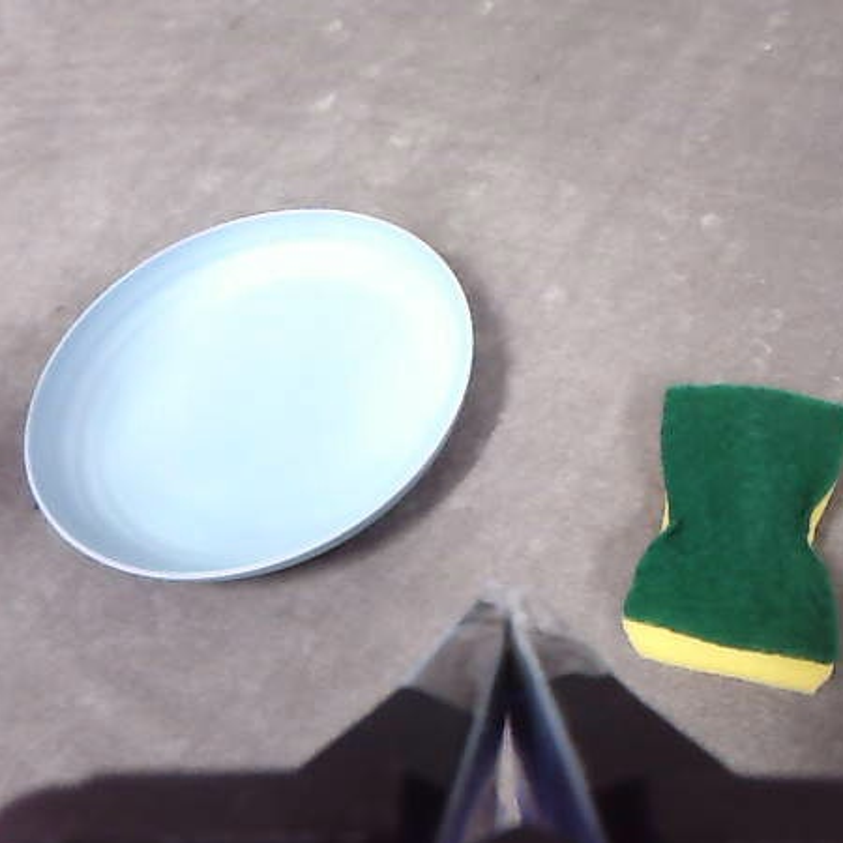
> How broad is the plate?
(A) 42.6 cm
(B) 19.7 cm
(C) 9.1 cm
(B) 19.7 cm
> Estimate depth: the sponge.
(A) 11.4 cm
(B) 28.4 cm
(C) 7.3 cm
(D) 18.0 cm
(B) 28.4 cm
